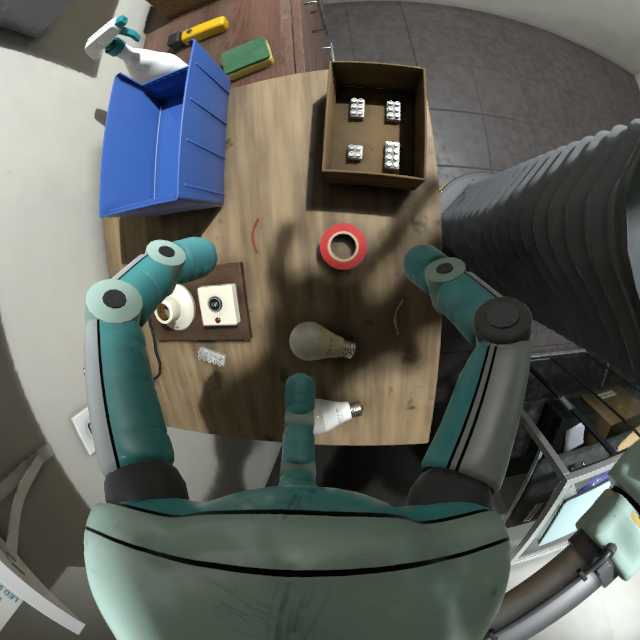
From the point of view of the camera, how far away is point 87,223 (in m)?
0.39

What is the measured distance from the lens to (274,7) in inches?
13.03

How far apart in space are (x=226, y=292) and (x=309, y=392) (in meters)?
0.28

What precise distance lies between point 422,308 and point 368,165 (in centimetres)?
21.6

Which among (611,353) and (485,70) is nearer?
(611,353)

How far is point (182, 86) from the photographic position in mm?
313

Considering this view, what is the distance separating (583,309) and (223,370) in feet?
2.10

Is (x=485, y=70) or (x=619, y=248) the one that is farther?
(x=485, y=70)

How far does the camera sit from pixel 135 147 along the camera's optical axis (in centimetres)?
32.0

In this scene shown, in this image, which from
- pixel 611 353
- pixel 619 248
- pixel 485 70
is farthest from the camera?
pixel 485 70

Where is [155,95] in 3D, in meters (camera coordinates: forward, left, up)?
(0.318, 0.285, 0.388)

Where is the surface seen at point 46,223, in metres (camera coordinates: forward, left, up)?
(0.293, 0.459, 0.162)

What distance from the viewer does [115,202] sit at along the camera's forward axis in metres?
0.31

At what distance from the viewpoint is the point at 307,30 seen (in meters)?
0.41

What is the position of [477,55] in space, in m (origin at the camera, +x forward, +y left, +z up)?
(0.829, -0.818, 1.374)

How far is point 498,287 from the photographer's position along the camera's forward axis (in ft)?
2.38

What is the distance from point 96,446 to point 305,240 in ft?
1.22

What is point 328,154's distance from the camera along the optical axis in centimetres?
31.1

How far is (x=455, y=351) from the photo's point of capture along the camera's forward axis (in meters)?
1.30

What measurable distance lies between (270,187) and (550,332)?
62.46 inches

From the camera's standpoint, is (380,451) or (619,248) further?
(380,451)

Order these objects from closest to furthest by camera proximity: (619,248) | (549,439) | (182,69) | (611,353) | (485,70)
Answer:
1. (619,248)
2. (182,69)
3. (611,353)
4. (549,439)
5. (485,70)

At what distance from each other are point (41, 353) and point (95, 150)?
0.40 meters
